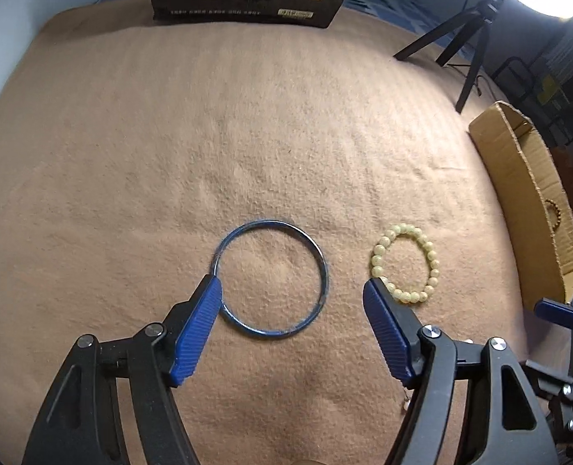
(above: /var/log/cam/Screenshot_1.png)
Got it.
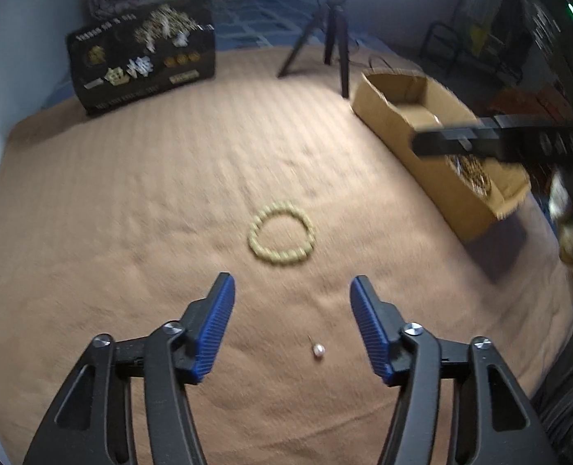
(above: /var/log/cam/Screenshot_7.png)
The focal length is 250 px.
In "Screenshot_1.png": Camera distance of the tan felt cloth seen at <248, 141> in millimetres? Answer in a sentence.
The tan felt cloth seen at <248, 141> is at a depth of 170mm.
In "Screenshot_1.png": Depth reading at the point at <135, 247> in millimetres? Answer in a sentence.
The point at <135, 247> sits 132mm from the camera.
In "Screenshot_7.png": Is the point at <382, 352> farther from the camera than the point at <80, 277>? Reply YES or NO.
NO
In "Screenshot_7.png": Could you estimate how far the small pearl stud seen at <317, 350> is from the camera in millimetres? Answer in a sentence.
Relative to the camera, the small pearl stud seen at <317, 350> sits at a depth of 178mm.
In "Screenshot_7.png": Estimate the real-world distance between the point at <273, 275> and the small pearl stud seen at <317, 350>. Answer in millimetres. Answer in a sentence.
The point at <273, 275> and the small pearl stud seen at <317, 350> sit about 72mm from each other.
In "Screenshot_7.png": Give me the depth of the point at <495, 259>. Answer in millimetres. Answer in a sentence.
The depth of the point at <495, 259> is 236mm.
